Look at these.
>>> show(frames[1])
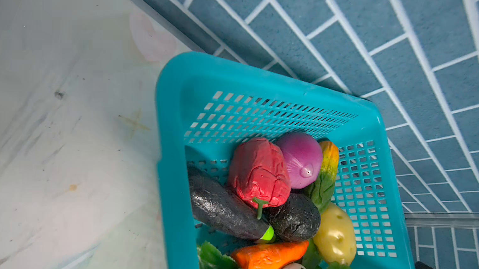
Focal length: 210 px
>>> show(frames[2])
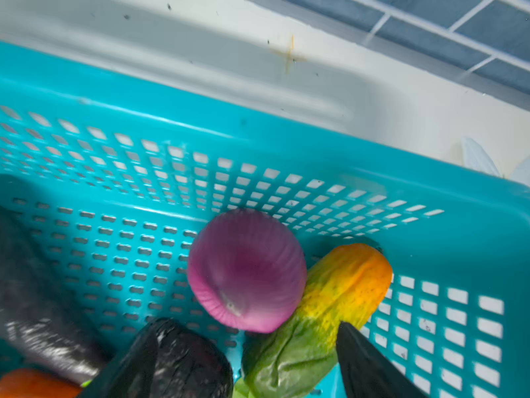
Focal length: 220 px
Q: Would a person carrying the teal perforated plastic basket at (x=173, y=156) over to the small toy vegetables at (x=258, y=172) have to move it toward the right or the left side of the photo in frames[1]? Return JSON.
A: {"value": "right"}
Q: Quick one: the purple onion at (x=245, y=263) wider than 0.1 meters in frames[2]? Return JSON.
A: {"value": false}
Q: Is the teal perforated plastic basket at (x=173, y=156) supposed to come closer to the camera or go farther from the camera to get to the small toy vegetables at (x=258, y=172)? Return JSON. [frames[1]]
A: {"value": "farther"}
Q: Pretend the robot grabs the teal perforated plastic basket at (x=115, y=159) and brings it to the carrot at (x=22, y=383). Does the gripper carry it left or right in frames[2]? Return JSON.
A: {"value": "left"}
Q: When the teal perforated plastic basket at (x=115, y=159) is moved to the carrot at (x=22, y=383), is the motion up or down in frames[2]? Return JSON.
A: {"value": "down"}
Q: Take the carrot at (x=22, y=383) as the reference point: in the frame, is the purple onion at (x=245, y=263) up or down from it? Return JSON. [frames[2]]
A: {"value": "up"}
